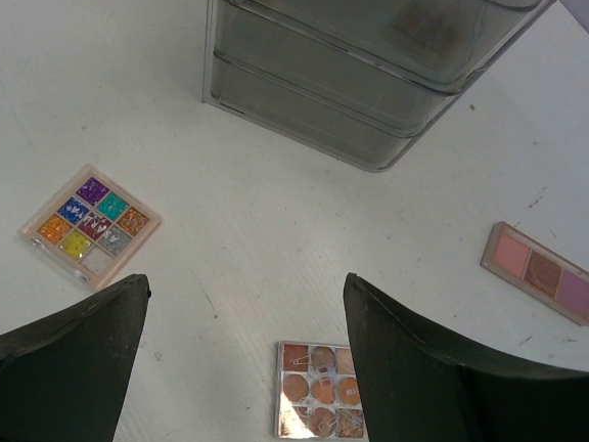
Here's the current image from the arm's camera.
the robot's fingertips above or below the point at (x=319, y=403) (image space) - above
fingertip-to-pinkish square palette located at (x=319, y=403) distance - 17.3 cm
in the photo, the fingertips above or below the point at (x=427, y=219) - below
